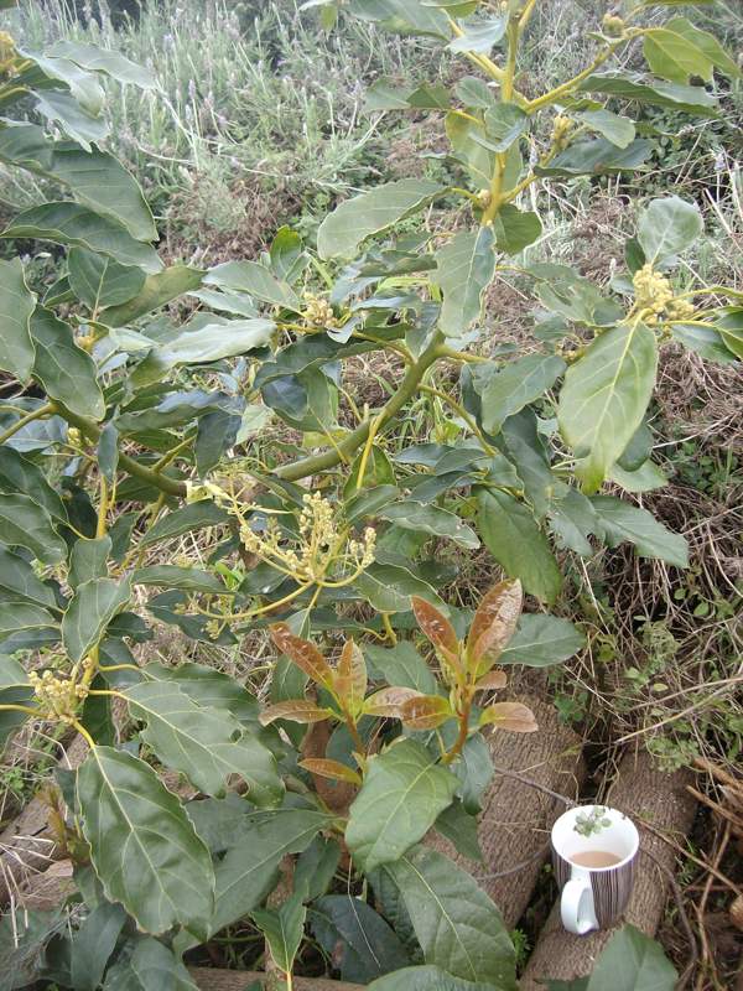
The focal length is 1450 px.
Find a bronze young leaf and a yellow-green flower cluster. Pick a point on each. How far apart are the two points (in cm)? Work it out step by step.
Bronze young leaf: at (493, 624), depth: about 110.6 cm
Yellow-green flower cluster: at (658, 297), depth: about 109.0 cm
Offset in the image plane: about 27.5 cm
Depth offset = 110.6 - 109.0 = 1.6 cm
Distance = sqrt(offset in the image plane^2 + depth offset^2) = sqrt(27.5^2 + 1.6^2) = 27.5 cm
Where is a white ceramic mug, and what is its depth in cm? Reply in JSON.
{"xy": [593, 882], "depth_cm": 135.9}
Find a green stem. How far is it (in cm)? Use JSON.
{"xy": [365, 426], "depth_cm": 131.0}
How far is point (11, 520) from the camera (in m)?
1.162
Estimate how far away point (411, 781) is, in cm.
110.0
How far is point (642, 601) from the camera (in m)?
1.789
